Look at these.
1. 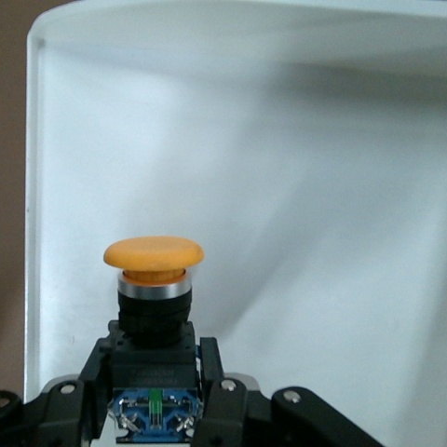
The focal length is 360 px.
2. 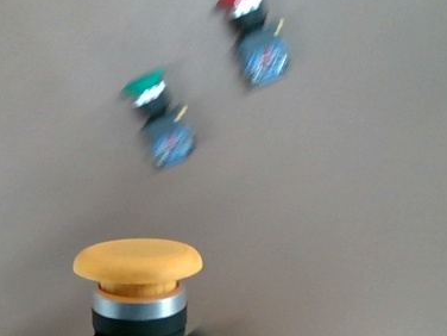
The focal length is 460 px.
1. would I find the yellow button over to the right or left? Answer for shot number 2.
left
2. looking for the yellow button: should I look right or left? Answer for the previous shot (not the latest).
left
